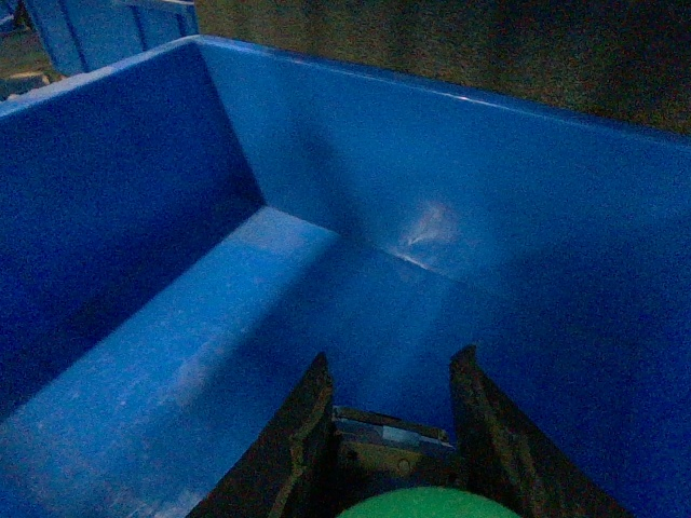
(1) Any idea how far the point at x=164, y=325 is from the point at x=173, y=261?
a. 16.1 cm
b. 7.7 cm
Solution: b
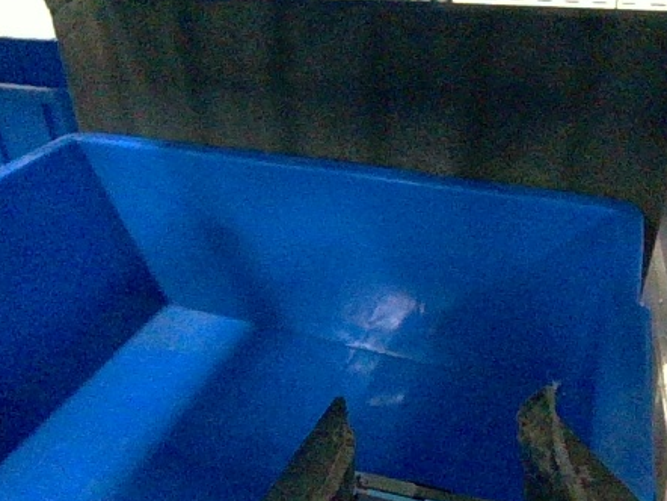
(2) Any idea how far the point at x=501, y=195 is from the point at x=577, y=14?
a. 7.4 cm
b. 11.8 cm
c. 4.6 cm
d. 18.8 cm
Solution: b
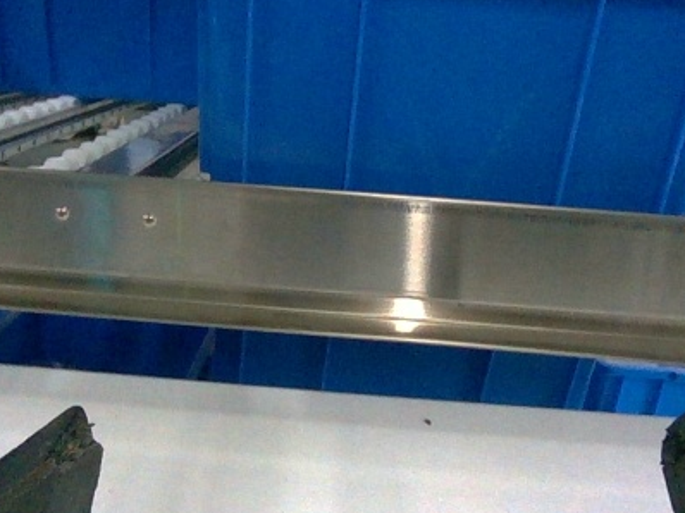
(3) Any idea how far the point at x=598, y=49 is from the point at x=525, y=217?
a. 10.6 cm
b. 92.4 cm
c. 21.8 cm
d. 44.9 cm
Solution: a
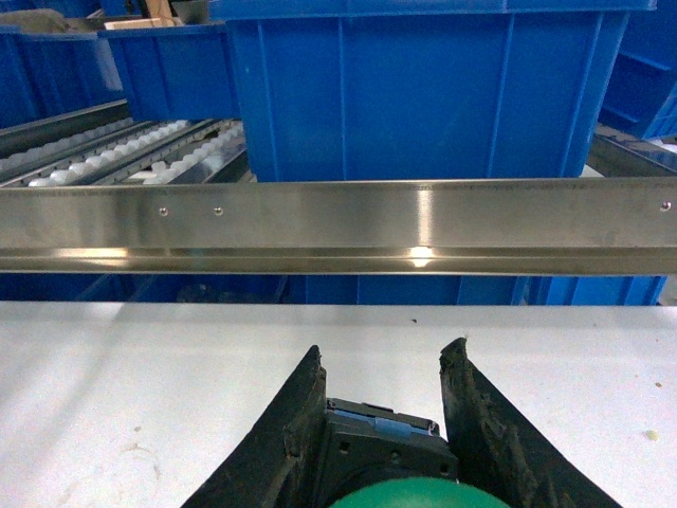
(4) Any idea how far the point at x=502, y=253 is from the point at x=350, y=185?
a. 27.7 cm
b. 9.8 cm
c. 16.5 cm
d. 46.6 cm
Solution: c
